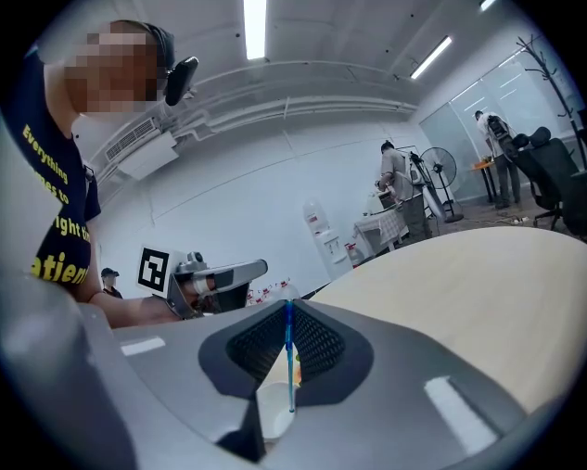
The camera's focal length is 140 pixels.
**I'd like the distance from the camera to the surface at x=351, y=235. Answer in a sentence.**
In camera coordinates, the surface at x=351, y=235 has a depth of 222.2 cm.

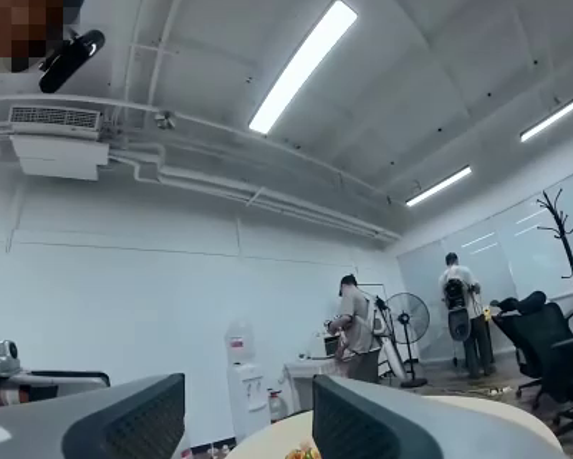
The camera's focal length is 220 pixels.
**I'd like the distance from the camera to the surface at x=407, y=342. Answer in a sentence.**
In camera coordinates, the surface at x=407, y=342 has a depth of 297.2 cm.

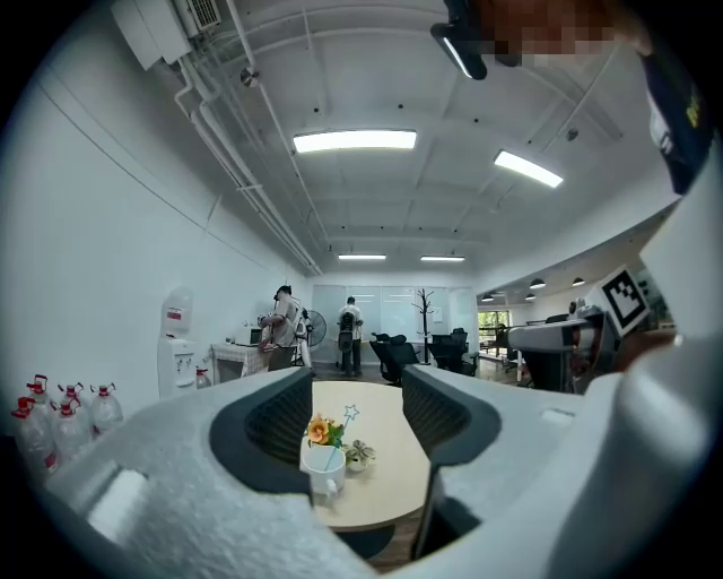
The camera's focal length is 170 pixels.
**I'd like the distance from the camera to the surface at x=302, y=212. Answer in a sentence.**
In camera coordinates, the surface at x=302, y=212 has a depth of 373.8 cm.

